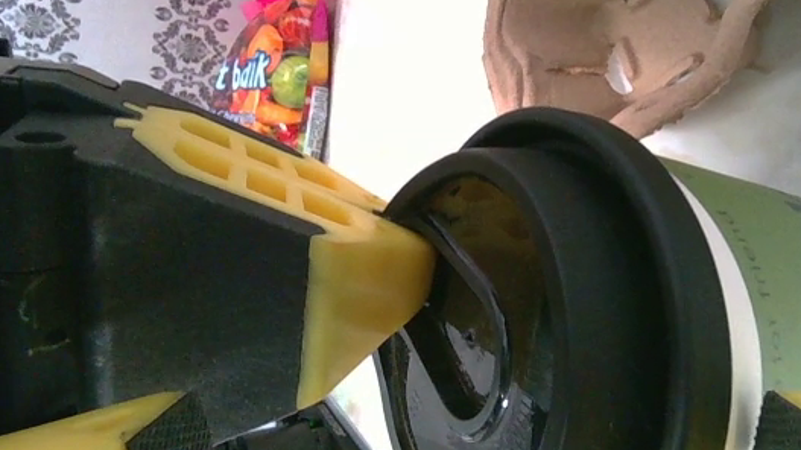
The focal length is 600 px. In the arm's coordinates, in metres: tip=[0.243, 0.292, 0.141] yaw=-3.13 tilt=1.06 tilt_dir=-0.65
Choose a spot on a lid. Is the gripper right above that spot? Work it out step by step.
Lid: pixel (602, 344)
Where the gripper would land: (532, 413)
Gap right in the image ≈ 0.019 m
Gap up in the image ≈ 0.014 m
Image right, in the arm's axes = (cos(yaw), sin(yaw)) = (cos(-3.13), sin(-3.13)) = (-1.000, -0.012)
Image up, in the arm's axes = (-sin(yaw), cos(yaw)) = (0.012, -1.000)
Move = gap right · image right + gap up · image up = 0.019 · (-1.000, -0.012) + 0.014 · (0.012, -1.000) = (-0.019, -0.014) m
Target = tip + move = (0.243, 0.292) + (-0.019, -0.014) = (0.224, 0.278) m
Length of the move = √((-0.019)² + (-0.014)²) = 0.024 m
Lined up (within 0.02 m)? 0.024 ≥ 0.02, so no
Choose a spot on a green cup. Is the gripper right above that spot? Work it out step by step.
Green cup: pixel (800, 298)
Where the gripper would land: (532, 413)
Gap right in the image ≈ 0.018 m
Gap up in the image ≈ 0.018 m
Image right, in the arm's axes = (cos(yaw), sin(yaw)) = (cos(-3.13), sin(-3.13)) = (-1.000, -0.012)
Image up, in the arm's axes = (-sin(yaw), cos(yaw)) = (0.012, -1.000)
Move = gap right · image right + gap up · image up = 0.018 · (-1.000, -0.012) + 0.018 · (0.012, -1.000) = (-0.018, -0.018) m
Target = tip + move = (0.243, 0.292) + (-0.018, -0.018) = (0.225, 0.274) m
Length of the move = √((-0.018)² + (-0.018)²) = 0.025 m
Lined up (within 0.02 m)? 0.025 ≥ 0.02, so no
